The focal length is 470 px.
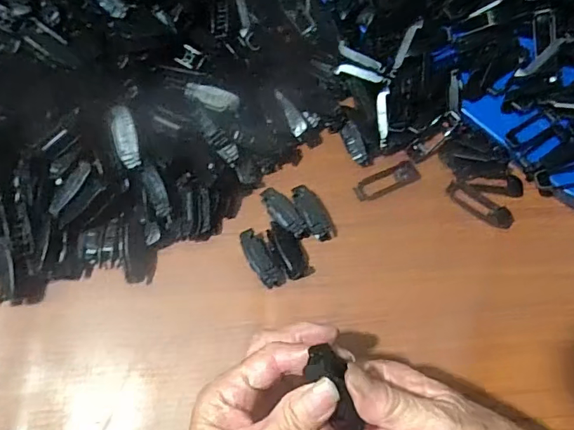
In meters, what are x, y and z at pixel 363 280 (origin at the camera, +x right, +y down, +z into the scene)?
(0.063, 0.054, 0.384)

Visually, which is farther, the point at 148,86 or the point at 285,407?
the point at 148,86

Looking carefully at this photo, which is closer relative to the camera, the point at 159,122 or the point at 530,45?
the point at 159,122

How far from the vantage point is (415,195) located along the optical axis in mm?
411

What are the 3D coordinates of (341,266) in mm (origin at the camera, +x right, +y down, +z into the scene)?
(45, 43, 387)

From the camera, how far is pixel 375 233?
39.9cm

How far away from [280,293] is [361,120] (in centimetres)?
17.0

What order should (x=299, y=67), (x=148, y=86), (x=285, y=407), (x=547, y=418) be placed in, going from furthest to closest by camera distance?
(x=299, y=67), (x=148, y=86), (x=547, y=418), (x=285, y=407)

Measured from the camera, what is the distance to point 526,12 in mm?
419

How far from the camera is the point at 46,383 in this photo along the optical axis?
351 millimetres

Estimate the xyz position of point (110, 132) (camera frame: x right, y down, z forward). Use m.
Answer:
(-0.139, -0.065, 0.368)

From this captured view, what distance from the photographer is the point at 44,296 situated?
0.38m

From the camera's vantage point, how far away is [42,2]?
1.349 ft

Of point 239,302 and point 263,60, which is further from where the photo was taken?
point 263,60

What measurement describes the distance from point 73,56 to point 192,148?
127mm

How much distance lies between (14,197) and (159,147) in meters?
0.12

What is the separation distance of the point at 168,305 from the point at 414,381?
0.663 ft

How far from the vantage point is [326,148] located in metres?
0.43

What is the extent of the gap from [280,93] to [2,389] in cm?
32.3

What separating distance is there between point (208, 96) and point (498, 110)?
0.851 ft

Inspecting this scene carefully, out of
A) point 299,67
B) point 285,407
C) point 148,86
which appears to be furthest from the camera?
point 299,67

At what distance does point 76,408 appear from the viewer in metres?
0.34

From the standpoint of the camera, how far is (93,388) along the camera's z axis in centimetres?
34.8
